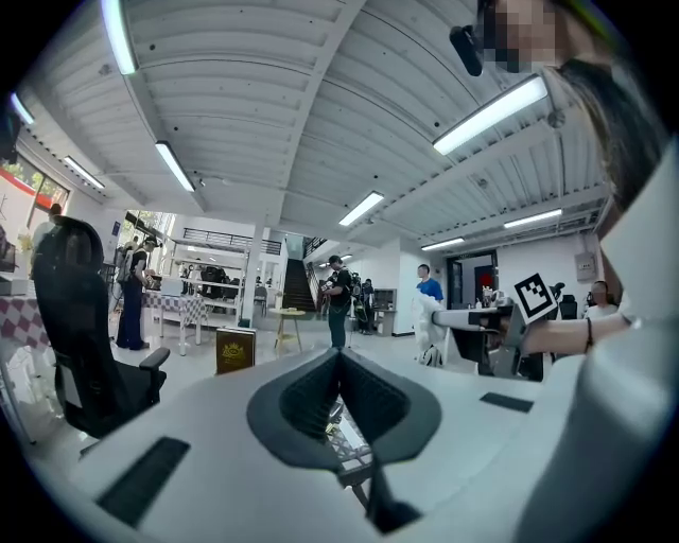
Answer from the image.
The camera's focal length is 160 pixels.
> What's the distance to the point at [455, 165] from the camera position? I need it in m. A rough figure will do.
1.7m.
> Say the depth of the point at [305, 213]. I need it in m. A rough figure will do.
3.6m.
> Depth comparison between the point at [396, 182] and the point at [192, 311]: which is farther?
The point at [396, 182].
> Check the photo: how much farther is the point at [386, 173] than the point at [256, 145]? I need it in m. A rough figure will do.
0.5m.
> What's the distance from my viewpoint to the point at [414, 280]? I need it in m. A rough figure will do.
4.4m.
